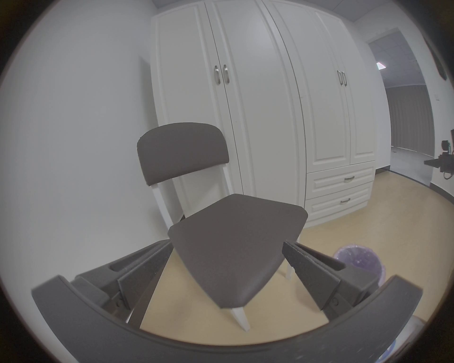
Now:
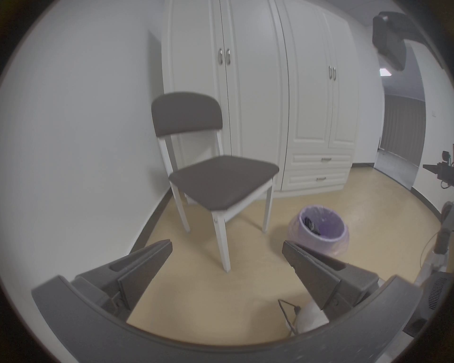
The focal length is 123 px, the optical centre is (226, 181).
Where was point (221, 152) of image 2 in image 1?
[231, 191]
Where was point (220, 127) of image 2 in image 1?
[227, 161]
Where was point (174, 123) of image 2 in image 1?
[168, 165]
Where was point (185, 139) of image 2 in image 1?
[187, 176]
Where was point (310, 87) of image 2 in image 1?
[323, 98]
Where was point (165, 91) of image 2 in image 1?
[159, 124]
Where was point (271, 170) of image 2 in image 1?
[298, 219]
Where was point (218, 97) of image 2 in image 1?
[220, 122]
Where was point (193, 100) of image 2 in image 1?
[190, 132]
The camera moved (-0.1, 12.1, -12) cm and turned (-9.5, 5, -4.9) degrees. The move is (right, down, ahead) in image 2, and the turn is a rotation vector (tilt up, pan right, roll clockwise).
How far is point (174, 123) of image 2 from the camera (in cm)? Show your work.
In image 1: (168, 165)
Lens distortion: too large to triangulate
Depth by eye ≈ 49.3 cm
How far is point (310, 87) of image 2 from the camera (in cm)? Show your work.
In image 1: (323, 98)
Lens distortion: too large to triangulate
Depth by eye ≈ 60.1 cm
